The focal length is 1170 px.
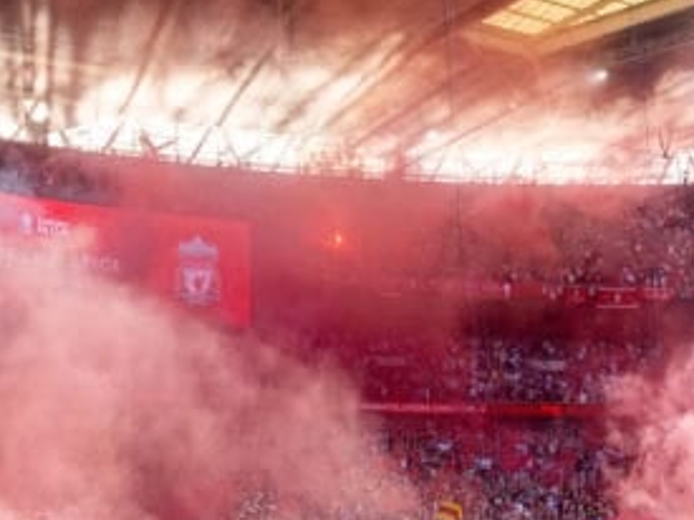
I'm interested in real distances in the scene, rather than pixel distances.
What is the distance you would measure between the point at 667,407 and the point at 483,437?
18.8 feet

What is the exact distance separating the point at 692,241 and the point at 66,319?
2355 centimetres

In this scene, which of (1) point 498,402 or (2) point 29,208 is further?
(1) point 498,402

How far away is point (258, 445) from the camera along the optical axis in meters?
27.9

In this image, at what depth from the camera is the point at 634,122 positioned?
32283mm

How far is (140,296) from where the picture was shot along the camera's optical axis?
25587 mm

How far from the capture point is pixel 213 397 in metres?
26.7

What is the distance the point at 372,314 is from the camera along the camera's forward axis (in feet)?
113

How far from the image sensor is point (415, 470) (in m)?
32.8

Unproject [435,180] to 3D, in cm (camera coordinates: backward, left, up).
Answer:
(-3392, -258, 231)

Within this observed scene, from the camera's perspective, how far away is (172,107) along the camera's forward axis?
2507 centimetres

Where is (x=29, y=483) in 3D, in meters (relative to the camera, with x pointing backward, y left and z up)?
(-21.11, 5.66, -3.99)

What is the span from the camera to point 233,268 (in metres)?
28.1

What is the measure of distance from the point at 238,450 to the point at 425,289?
376 inches

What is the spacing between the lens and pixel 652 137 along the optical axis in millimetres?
34008

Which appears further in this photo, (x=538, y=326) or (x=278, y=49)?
(x=538, y=326)

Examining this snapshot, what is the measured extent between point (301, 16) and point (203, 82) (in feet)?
13.0

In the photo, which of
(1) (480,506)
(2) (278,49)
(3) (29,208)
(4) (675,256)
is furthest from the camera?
(4) (675,256)

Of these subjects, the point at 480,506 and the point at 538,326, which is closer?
the point at 480,506

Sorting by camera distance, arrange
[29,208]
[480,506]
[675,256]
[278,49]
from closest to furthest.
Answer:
1. [278,49]
2. [29,208]
3. [480,506]
4. [675,256]

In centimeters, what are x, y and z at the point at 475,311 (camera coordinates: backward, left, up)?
(-3714, -412, -166)

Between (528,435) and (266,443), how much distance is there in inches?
467

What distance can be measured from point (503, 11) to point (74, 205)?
10.5 metres
